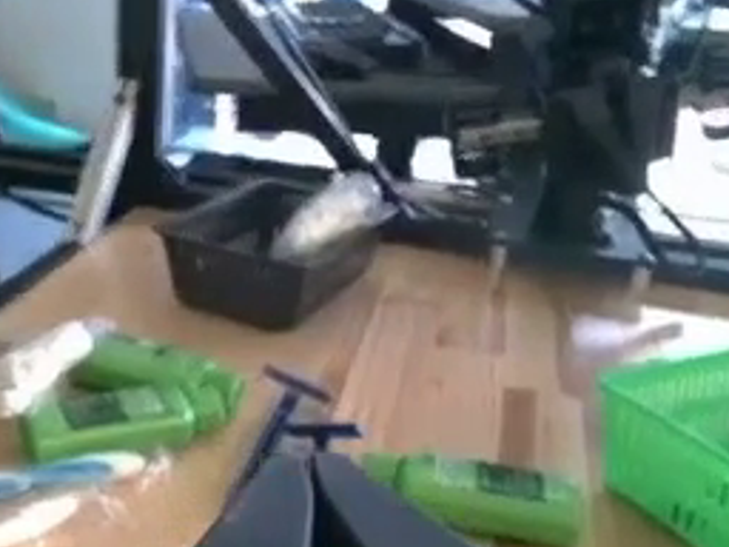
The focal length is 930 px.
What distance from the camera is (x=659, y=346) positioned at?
0.644 meters

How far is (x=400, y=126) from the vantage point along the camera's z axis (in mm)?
1104

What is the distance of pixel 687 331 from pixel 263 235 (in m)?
0.308

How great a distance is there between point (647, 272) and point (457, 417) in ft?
0.992

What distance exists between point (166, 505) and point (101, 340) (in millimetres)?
121

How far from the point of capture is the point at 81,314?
579 mm

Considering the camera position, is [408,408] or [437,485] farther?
[408,408]

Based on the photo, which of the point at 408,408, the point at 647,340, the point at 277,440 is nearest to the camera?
the point at 277,440

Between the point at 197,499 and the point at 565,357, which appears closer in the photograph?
the point at 197,499

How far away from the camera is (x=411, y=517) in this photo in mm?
86

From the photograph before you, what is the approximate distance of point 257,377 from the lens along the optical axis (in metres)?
0.532

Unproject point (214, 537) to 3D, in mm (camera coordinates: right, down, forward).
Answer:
(-13, 23, 78)

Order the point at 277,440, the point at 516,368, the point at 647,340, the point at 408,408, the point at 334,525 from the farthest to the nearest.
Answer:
the point at 647,340 > the point at 516,368 > the point at 408,408 > the point at 277,440 > the point at 334,525

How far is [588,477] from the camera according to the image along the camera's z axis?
476 millimetres

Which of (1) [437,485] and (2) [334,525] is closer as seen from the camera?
(2) [334,525]

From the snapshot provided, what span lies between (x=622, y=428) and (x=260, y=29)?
46.4 cm

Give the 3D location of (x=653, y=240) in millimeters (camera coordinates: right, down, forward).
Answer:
(225, -25, 775)

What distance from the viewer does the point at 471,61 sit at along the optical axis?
115.7 cm

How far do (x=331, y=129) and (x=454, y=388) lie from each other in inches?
11.92

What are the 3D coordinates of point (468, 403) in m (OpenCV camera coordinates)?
(0.057, 0.074, 0.535)

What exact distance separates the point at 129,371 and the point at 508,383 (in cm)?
22.7

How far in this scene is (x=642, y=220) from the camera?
79.7cm

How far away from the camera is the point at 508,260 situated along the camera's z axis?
767 millimetres
